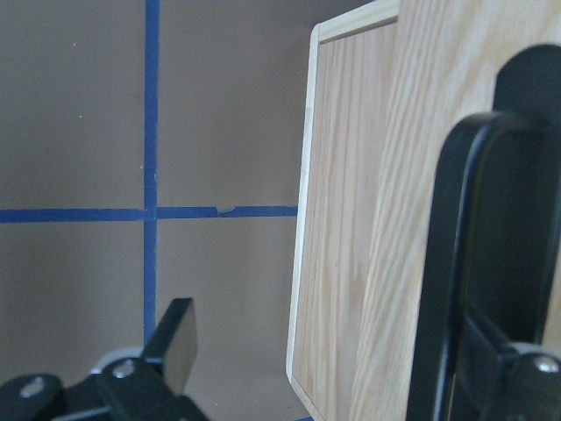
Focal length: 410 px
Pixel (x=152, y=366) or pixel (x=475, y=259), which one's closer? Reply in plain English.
The nearer one is pixel (x=152, y=366).
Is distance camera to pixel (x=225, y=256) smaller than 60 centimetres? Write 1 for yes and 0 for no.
1
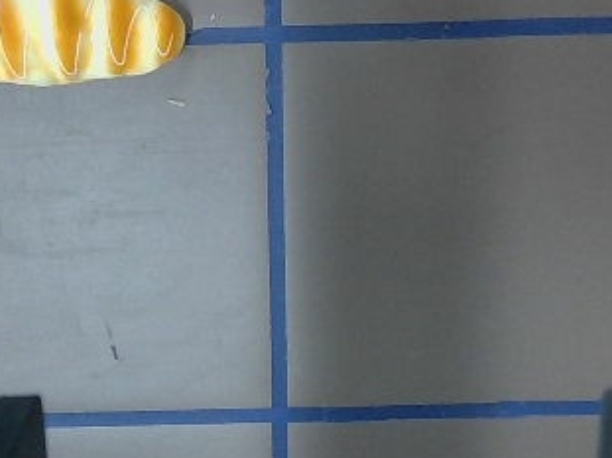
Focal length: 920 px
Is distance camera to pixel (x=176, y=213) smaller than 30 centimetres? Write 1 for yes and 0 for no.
0
